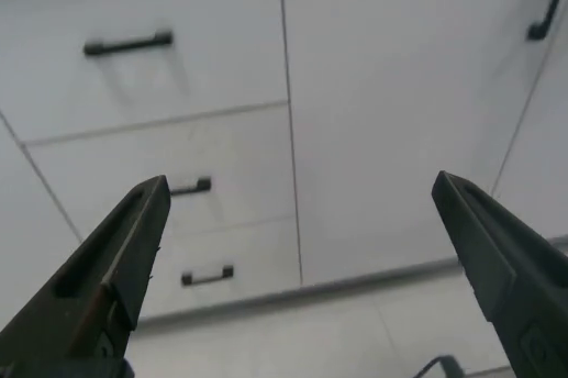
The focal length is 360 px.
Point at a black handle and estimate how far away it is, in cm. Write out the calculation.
Pixel: (98, 48)
Edges: (83, 50), (172, 37)
Apparent span = sqrt((172 - 83)^2 + (50 - 37)^2) = 90 px
True span ≈ 10.8 cm
Distance from the camera = focal length * true span / apparent span = 360 * 10.8 / 90 = 43.2 cm
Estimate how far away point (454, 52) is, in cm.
51.4
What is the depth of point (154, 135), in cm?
52.9
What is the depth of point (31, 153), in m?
0.52
